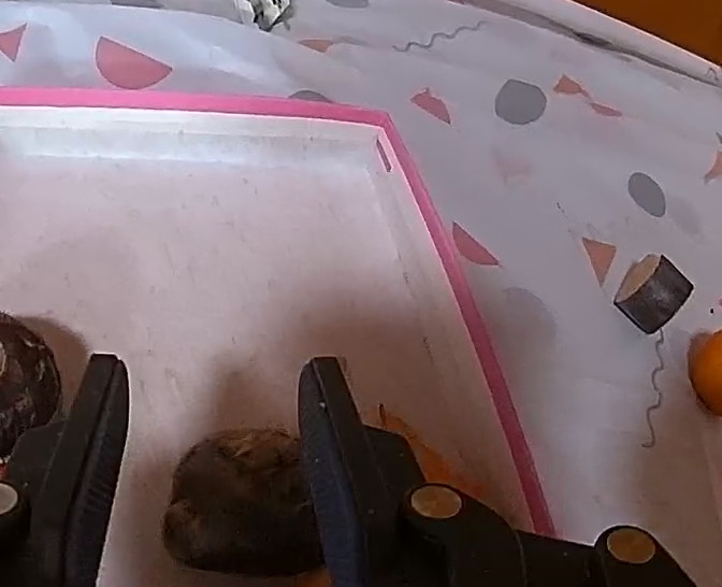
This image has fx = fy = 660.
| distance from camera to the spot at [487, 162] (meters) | 0.335 |
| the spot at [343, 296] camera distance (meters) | 0.241 |
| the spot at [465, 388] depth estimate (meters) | 0.216 |
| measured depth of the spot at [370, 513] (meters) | 0.084 |
